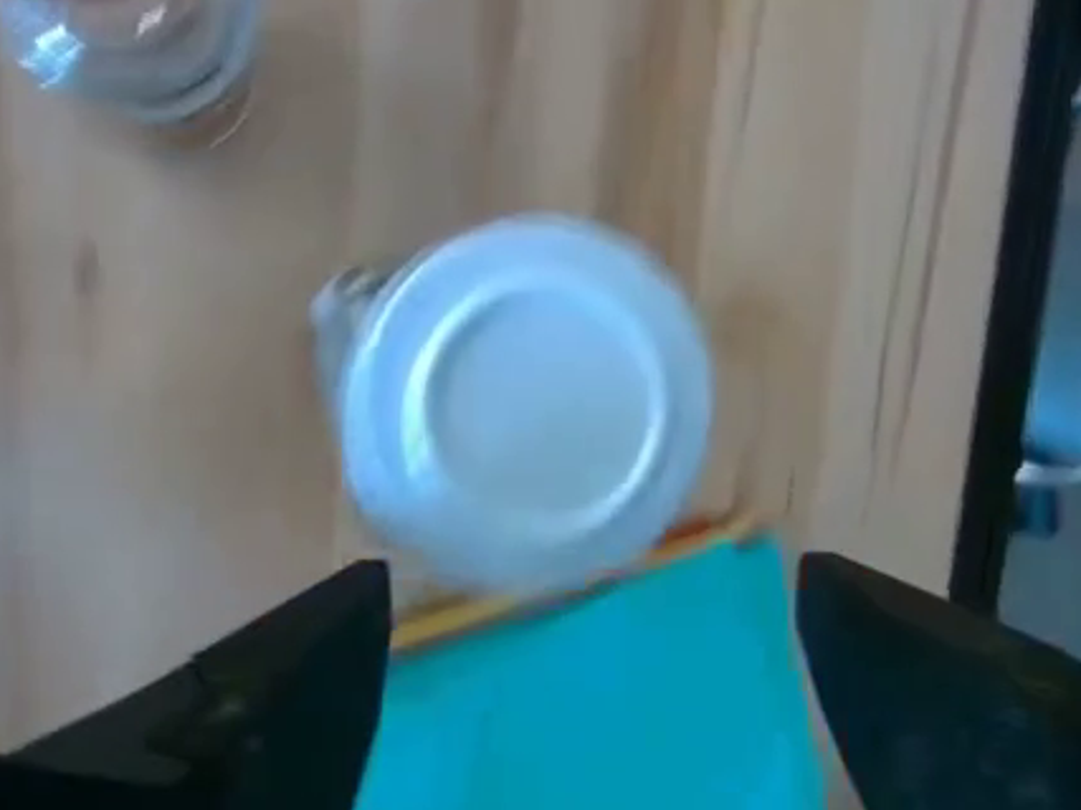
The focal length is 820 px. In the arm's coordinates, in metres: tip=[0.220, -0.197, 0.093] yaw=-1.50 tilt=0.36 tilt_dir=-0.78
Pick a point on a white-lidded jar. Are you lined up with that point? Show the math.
White-lidded jar: at (525, 406)
Where the gripper would land: (584, 588)
Gap right in the picture ≈ -0.011 m
Gap up in the picture ≈ 0.025 m
Picture right, in the arm's axes = (cos(yaw), sin(yaw)) = (cos(-1.50), sin(-1.50)) = (0.071, -0.997)
Picture up, in the arm's axes = (-sin(yaw), cos(yaw)) = (0.997, 0.071)
Move = gap right * picture right + gap up * picture up = -0.011 * (0.071, -0.997) + 0.025 * (0.997, 0.071) = (0.024, 0.013) m
New position = tip + move = (0.220, -0.197) + (0.024, 0.013) = (0.244, -0.184) m
Length of the move = sqrt(0.024^2 + 0.013^2) = 0.027 m
Lined up (within 0.02 m)? 0.027 >= 0.02, so no
